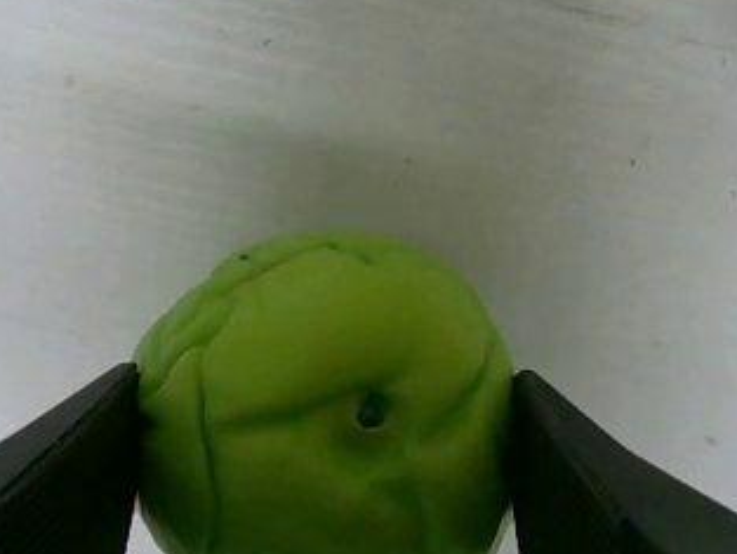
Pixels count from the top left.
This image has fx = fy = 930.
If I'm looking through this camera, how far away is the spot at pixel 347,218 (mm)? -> 190
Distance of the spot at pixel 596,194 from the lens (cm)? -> 18.1
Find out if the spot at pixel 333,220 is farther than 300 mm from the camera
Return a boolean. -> false
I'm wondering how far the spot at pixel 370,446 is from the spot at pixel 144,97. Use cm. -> 8.9
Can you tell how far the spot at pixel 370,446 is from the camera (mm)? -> 130
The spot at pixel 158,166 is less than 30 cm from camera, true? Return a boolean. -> true
